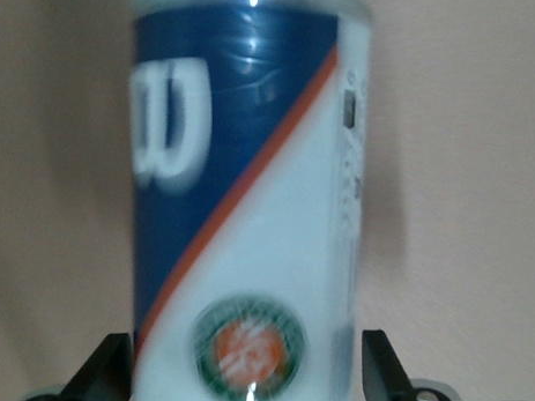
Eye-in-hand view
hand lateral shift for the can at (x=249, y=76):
0.4 centimeters right
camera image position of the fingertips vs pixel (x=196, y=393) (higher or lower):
higher
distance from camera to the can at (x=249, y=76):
10.5 centimeters
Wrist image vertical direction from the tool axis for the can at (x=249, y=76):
up
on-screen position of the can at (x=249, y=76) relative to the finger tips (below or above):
above
